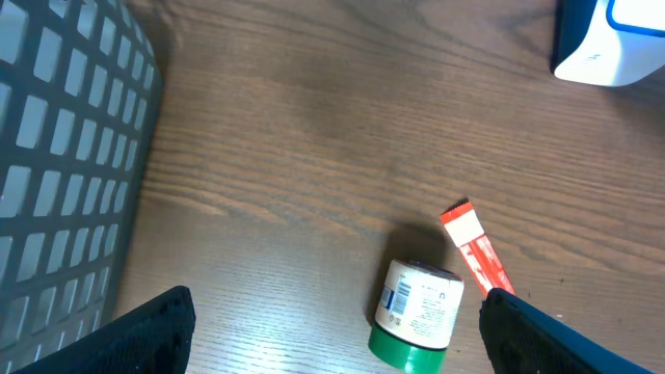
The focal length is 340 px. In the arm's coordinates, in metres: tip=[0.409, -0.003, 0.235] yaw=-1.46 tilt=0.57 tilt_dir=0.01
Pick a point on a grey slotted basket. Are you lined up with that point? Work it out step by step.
Grey slotted basket: pixel (81, 79)
Spot straight below the gripper: (316, 247)
Error right in the picture ≈ -0.147 m
Error up in the picture ≈ 0.108 m
Picture right, in the arm's axes = (cos(yaw), sin(yaw)) = (cos(-1.46), sin(-1.46)) = (0.111, -0.994)
Picture up, in the arm's axes = (-sin(yaw), cos(yaw)) = (0.994, 0.111)
Move = error right × picture right + error up × picture up = -0.147 × (0.111, -0.994) + 0.108 × (0.994, 0.111) = (0.091, 0.158) m
New position = tip + move = (0.409, -0.003) + (0.091, 0.158) = (0.500, 0.155) m
Length of the move = √(0.091² + 0.158²) = 0.182 m
Lined up (within 0.02 m)? 0.182 ≥ 0.02, so no
